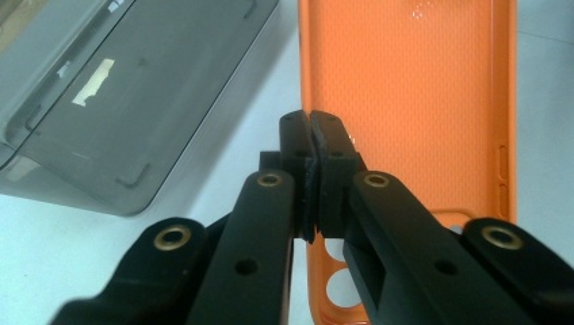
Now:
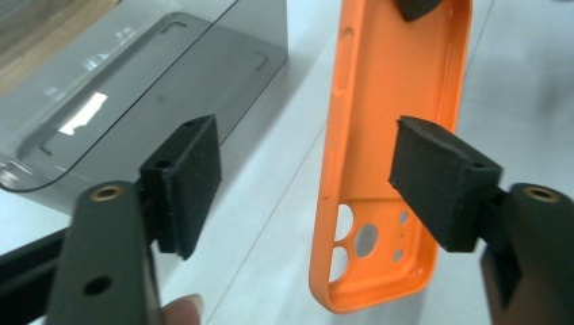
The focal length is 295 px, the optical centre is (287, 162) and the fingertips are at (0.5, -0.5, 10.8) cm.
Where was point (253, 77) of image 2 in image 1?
[241, 27]
